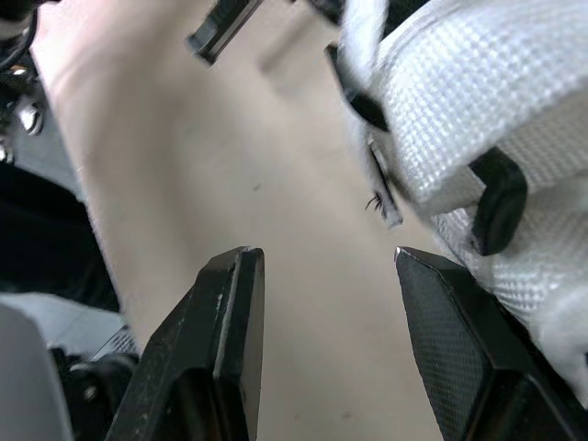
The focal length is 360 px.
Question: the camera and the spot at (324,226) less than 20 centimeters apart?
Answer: yes

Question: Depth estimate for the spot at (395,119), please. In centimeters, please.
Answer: 6.1 centimeters

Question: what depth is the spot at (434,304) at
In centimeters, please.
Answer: 7.4 centimeters

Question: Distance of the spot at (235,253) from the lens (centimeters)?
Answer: 8.3 centimeters

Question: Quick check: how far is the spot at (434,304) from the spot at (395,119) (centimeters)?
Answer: 3.8 centimeters

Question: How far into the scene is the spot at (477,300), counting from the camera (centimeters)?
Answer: 6.5 centimeters

